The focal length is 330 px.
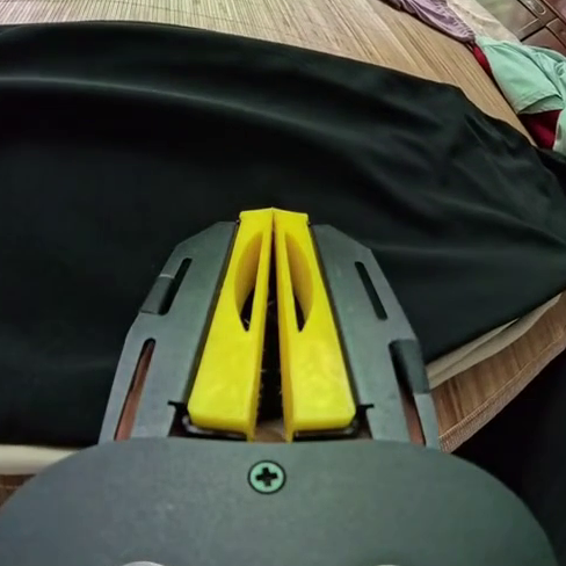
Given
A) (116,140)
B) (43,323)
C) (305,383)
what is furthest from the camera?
(116,140)

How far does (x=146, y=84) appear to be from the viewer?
0.181 m

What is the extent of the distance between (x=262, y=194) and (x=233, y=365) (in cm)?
13.8

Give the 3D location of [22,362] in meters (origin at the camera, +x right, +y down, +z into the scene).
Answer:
(-0.109, 0.039, 0.112)

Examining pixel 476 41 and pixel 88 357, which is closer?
pixel 88 357

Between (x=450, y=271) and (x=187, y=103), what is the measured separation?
0.223 meters

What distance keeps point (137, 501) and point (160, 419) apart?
1.9 cm

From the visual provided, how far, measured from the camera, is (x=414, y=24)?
0.557m

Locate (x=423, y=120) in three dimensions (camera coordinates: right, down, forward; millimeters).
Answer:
(160, -174, 314)

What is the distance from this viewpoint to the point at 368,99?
28.0 cm

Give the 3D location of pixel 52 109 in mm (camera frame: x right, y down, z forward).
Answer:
(-134, -95, 141)

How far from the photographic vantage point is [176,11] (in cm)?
23.7

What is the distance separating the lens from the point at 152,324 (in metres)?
0.080

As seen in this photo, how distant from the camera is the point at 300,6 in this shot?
13.67 inches

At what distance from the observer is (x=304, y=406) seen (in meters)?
0.069

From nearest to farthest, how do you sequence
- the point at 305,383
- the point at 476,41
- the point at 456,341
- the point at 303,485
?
the point at 303,485
the point at 305,383
the point at 456,341
the point at 476,41

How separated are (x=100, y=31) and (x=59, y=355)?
222 mm

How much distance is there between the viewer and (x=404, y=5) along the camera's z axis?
1.859 feet

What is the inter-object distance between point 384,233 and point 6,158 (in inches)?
9.65

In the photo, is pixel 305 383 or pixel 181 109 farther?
pixel 181 109

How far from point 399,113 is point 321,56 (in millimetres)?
100

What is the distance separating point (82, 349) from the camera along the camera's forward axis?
4.95 inches

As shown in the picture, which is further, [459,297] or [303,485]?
[459,297]
